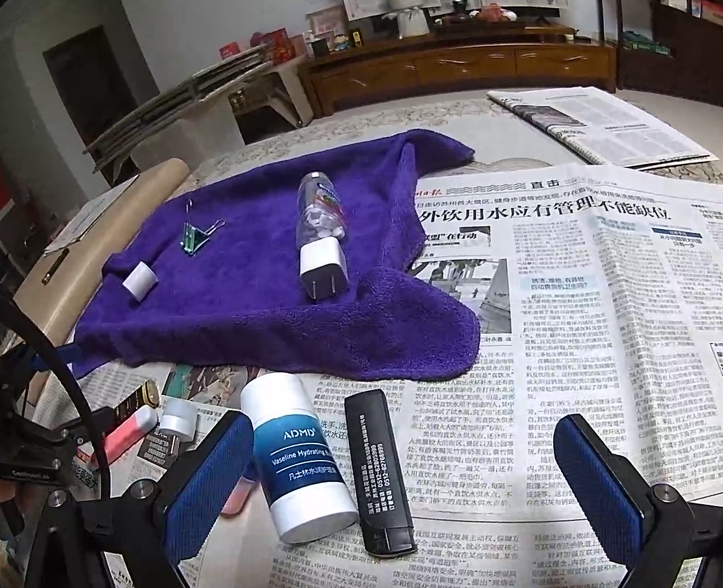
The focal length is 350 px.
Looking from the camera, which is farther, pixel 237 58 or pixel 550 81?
pixel 550 81

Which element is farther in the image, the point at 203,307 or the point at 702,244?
the point at 203,307

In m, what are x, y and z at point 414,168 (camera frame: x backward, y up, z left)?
(-0.279, 0.104, -0.042)

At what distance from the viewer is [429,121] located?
416 millimetres

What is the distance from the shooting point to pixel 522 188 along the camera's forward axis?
0.852ft

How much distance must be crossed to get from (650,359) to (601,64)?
2.145 metres

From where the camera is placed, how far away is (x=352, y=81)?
1.826m

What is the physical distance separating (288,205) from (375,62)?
1852 mm

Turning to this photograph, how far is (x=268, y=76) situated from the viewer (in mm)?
1795

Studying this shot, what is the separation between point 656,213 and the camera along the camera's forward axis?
0.652 feet

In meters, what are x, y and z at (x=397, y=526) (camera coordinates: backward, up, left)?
(-0.120, -0.094, -0.012)

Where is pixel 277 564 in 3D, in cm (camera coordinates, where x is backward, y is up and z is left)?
(-12.8, -12.6, 4.5)

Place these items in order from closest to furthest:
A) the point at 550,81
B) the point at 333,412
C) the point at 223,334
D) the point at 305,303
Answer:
1. the point at 333,412
2. the point at 223,334
3. the point at 305,303
4. the point at 550,81

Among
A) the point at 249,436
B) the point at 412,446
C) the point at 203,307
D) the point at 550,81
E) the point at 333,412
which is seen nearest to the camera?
the point at 249,436

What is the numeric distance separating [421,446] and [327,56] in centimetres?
218.4

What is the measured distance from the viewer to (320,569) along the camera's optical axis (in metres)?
0.123

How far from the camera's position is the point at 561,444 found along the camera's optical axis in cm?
9.1

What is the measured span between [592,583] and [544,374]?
0.106m

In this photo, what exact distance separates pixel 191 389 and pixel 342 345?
0.124m

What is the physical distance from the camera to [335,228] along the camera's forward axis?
0.261m

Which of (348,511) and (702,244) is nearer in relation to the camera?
(348,511)

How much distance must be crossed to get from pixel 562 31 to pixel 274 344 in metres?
2.172

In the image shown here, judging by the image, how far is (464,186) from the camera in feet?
0.938
